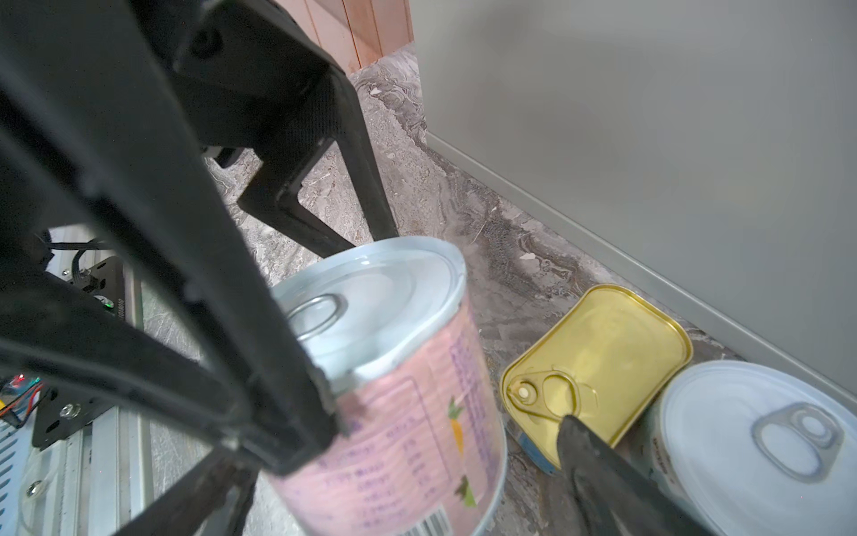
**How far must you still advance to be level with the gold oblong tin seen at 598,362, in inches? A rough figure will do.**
Roughly 2 in ahead of the tips.

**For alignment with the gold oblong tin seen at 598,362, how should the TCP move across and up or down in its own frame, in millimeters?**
To center the gold oblong tin seen at 598,362 on the tool axis, the gripper moves 105 mm right and 30 mm down.

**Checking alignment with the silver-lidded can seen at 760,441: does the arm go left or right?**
Right, I think.

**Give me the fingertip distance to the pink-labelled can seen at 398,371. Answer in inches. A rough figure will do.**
Around 2 in to the pink-labelled can seen at 398,371.

